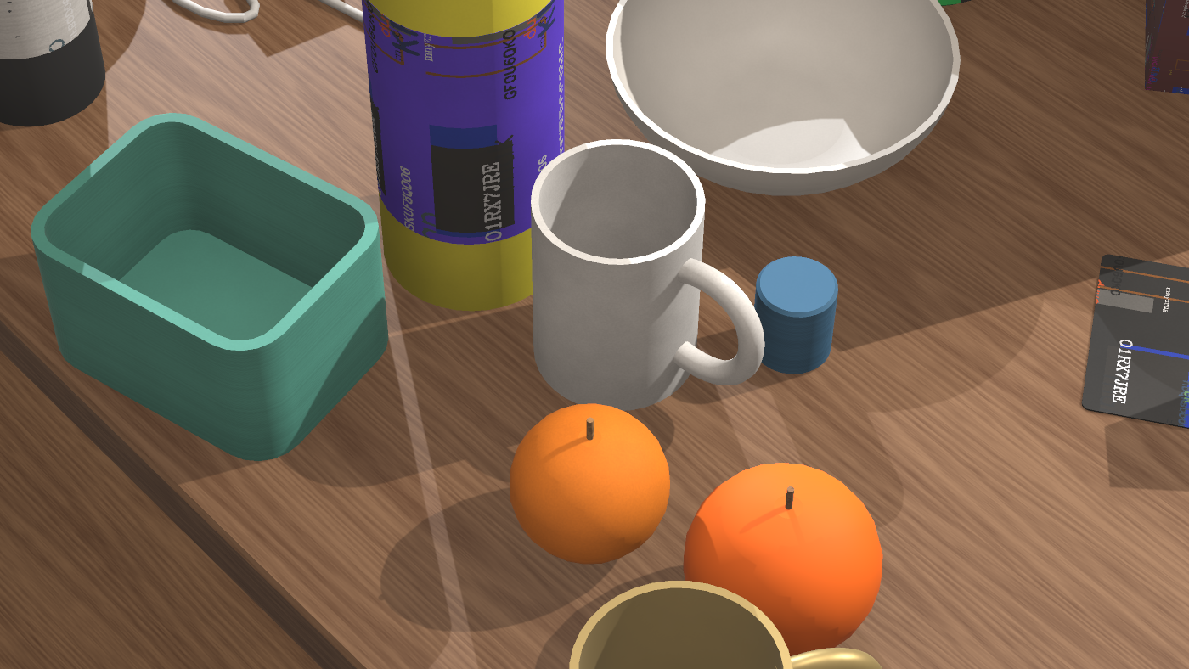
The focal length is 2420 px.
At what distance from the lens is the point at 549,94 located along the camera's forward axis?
92.5 cm

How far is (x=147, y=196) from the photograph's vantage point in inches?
38.91

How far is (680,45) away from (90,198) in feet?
0.910

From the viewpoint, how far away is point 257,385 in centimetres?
90.7

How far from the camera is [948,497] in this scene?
3.053ft

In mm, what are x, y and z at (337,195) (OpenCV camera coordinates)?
(-100, -54, 942)

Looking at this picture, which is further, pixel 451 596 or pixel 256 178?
pixel 256 178

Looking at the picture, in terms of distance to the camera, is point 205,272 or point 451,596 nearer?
point 451,596

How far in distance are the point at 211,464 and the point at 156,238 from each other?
0.119 meters

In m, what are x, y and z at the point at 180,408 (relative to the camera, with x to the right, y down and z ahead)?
(-0.161, 0.029, 0.941)

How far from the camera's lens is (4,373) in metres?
1.763

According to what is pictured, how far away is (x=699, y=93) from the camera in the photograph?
107.0cm

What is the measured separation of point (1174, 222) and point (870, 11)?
6.47 inches

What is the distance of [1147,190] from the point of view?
3.409ft

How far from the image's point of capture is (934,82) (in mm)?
1042

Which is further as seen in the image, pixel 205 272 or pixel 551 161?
pixel 205 272

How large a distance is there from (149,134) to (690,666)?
0.314 m
